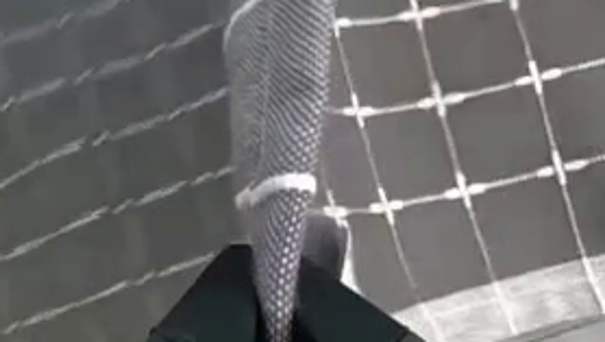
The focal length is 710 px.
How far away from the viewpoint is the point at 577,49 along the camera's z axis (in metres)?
0.265

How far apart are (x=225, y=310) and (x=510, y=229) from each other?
19.9 centimetres

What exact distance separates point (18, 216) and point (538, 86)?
21.4 cm

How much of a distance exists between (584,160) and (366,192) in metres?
0.074

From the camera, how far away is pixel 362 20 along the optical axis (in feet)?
0.915

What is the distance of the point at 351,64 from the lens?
0.277m

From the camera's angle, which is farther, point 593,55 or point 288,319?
point 593,55

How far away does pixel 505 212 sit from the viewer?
26.2 centimetres

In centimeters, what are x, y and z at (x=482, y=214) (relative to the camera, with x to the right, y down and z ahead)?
(6.2, 1.5, 26.3)

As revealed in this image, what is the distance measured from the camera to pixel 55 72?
30.0 centimetres

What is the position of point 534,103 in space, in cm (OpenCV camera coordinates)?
(8.1, -2.4, 26.5)

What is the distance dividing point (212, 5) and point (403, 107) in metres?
0.089

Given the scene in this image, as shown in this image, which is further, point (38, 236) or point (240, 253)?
point (38, 236)

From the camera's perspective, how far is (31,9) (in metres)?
0.306

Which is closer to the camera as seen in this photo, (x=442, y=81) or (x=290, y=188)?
(x=290, y=188)

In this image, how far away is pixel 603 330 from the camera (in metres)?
0.252

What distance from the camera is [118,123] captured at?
0.955 ft

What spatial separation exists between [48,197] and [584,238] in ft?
0.677

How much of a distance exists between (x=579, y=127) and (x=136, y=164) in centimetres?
16.7

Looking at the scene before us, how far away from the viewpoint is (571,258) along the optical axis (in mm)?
256

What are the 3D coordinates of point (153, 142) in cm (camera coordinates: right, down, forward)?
(-6.2, -1.2, 28.7)
